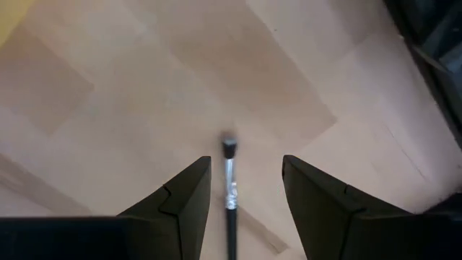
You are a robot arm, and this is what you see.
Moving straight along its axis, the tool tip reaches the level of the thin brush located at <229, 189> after 1.8 inches.
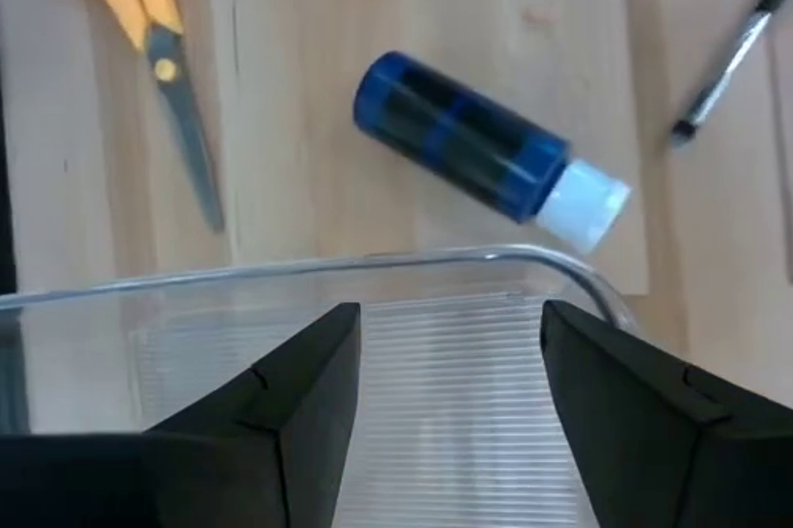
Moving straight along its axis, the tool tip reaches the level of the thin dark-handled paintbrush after 3.5 inches.
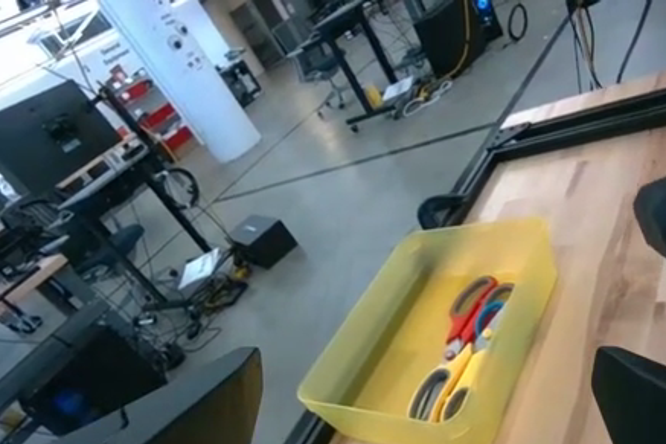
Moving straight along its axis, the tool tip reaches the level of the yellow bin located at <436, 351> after 14.8 inches.
